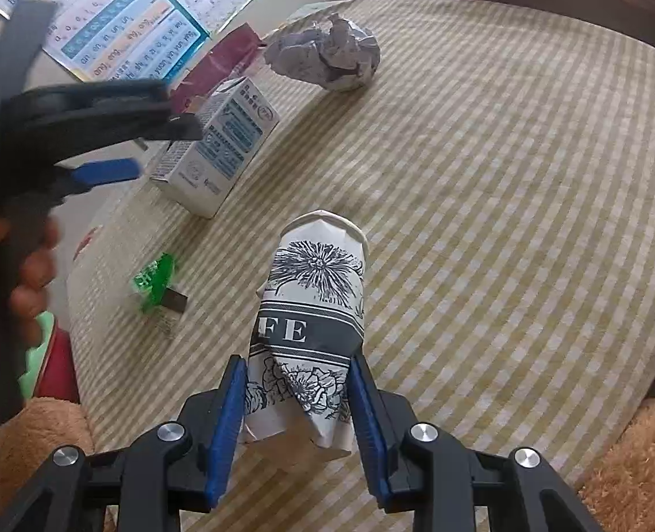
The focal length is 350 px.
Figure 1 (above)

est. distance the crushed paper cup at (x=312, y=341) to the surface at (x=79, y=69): 32.7 inches
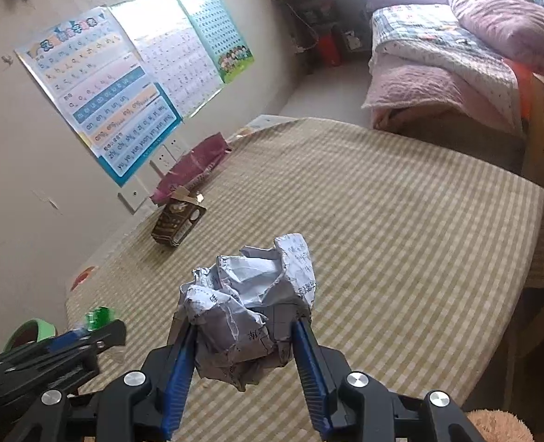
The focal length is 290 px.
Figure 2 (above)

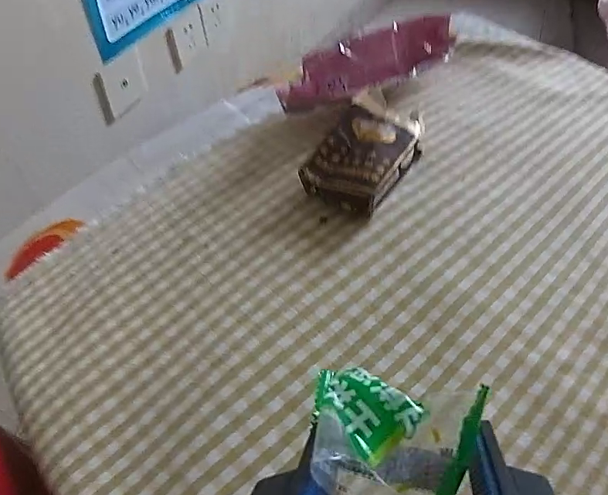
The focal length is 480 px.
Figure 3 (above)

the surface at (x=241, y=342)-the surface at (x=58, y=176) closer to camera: the surface at (x=241, y=342)
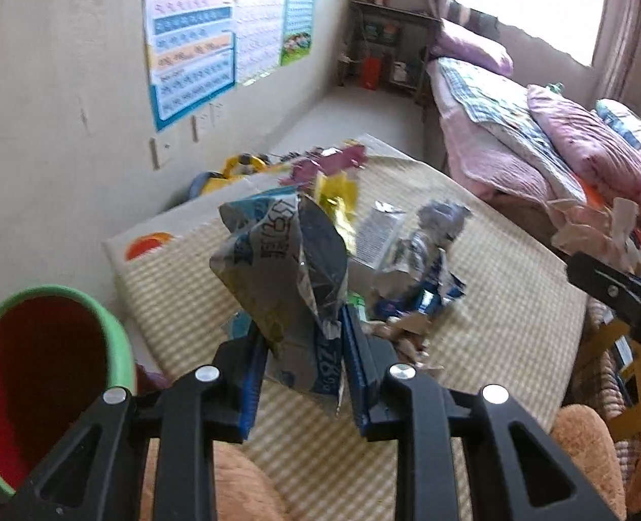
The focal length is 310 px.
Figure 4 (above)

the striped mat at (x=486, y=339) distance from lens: 12.4 inches
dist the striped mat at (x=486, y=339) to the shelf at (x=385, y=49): 100.2 inches
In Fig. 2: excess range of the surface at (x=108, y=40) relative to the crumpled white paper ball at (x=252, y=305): 23.4 inches
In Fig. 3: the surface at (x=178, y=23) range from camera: 29.8 inches
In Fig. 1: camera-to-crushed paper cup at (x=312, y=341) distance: 4.5 inches
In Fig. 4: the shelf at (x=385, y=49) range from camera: 82.0 inches
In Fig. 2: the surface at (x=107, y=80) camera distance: 28.4 inches
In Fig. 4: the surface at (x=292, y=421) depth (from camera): 9.4 inches
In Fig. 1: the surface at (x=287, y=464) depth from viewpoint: 4.4 inches
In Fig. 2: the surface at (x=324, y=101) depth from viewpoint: 66.2 inches
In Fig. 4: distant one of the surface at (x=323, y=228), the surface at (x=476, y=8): the surface at (x=476, y=8)
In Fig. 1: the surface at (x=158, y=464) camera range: 2.3 inches
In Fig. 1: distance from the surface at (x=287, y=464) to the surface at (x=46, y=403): 9.3 inches
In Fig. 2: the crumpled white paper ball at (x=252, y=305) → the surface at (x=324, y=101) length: 70.9 inches
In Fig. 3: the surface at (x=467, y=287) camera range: 9.0 inches
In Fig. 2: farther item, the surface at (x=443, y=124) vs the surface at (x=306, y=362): the surface at (x=443, y=124)
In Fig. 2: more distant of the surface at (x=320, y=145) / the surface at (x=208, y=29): the surface at (x=208, y=29)
